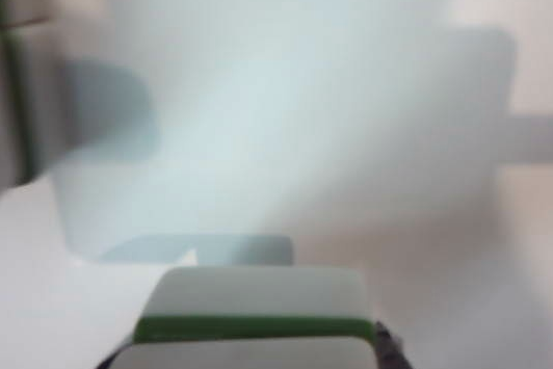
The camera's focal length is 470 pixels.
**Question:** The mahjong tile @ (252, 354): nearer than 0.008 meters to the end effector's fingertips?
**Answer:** Nope.

